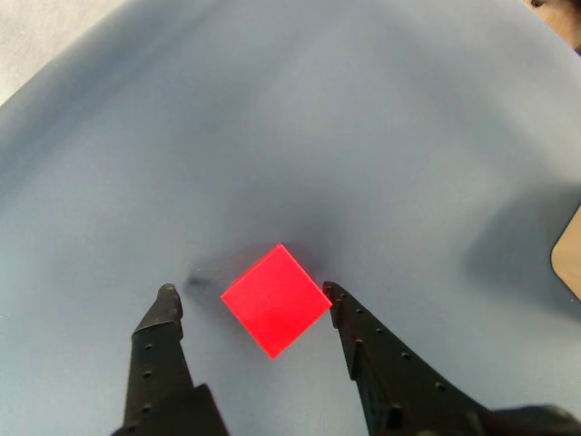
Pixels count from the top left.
[INFO] pixel (417, 139) camera distance: 13.7 cm
[INFO] pixel (142, 227) depth: 13.1 cm
[INFO] camera-to-pixel (392, 247) distance: 13.7 cm
[INFO] measured distance pixel (219, 330) to the mat seen at (273, 137): 12.0 cm
[INFO] depth of pixel (136, 265): 13.2 cm
[INFO] the mat seen at (273, 137) camera distance: 13.4 cm
[INFO] pixel (142, 227) → pixel (212, 275) length: 5.0 cm
[INFO] sensor-to-pixel (292, 357) distance: 13.5 cm
